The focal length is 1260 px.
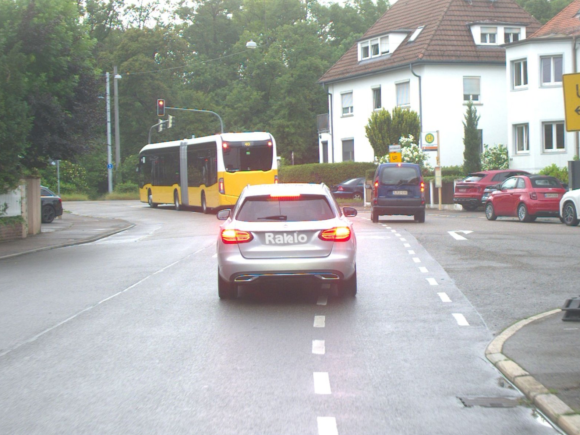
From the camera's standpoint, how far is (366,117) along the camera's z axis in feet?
249

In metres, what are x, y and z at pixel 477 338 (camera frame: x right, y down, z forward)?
(1.99, 1.28, 13.45)

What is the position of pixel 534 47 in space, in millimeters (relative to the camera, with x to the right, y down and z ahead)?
(11524, -7969, 59467)

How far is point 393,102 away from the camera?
72.5m

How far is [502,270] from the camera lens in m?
20.3

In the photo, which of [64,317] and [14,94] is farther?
[14,94]

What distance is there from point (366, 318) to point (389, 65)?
5870 centimetres

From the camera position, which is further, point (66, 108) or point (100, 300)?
point (66, 108)

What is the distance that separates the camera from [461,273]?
19826 mm

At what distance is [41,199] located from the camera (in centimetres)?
3756

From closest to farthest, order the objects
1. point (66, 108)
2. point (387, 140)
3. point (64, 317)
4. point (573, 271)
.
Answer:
point (64, 317) → point (573, 271) → point (66, 108) → point (387, 140)

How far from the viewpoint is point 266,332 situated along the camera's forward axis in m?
13.3

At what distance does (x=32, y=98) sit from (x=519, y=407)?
2560 centimetres

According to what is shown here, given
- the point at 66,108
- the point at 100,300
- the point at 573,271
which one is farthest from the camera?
the point at 66,108

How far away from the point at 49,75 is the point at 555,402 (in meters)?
29.6

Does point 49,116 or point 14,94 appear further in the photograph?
point 49,116

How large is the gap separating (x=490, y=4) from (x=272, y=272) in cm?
5864

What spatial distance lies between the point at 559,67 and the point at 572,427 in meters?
56.6

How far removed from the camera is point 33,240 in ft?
117

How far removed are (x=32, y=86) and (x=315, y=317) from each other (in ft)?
65.5

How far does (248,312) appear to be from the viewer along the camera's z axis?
599 inches

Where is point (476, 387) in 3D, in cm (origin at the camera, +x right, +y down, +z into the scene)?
(150, 136, 1015)

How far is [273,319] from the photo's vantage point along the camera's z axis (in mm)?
14520
